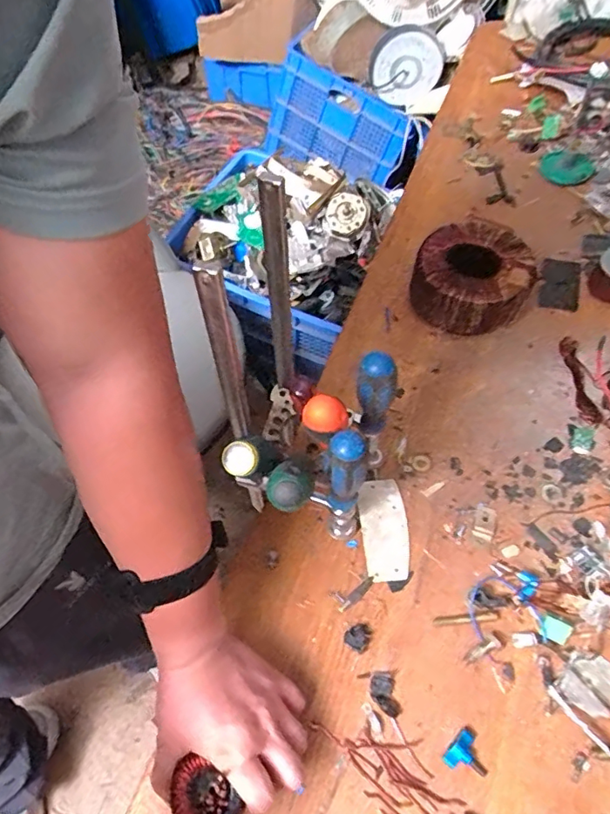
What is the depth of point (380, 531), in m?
0.51
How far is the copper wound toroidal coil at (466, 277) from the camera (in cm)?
62.4
